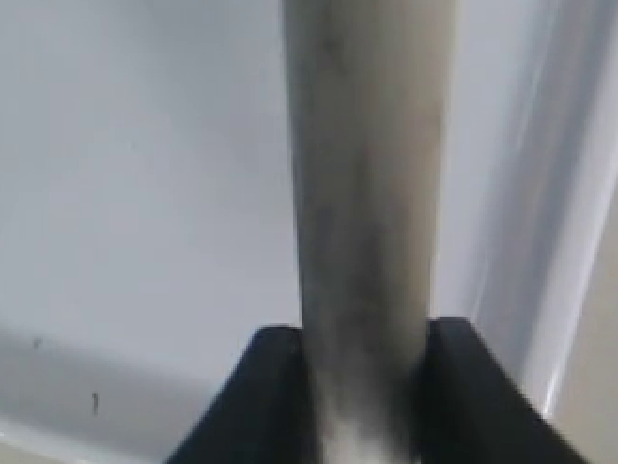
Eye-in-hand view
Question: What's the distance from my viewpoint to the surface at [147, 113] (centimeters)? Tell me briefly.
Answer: The surface at [147, 113] sits 18.8 centimetres from the camera.

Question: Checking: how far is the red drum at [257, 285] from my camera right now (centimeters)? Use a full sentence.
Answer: I can't tell, because I don't see any red drum.

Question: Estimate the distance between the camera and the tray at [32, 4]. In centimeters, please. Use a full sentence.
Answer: The range from the camera to the tray at [32, 4] is 18.7 centimetres.

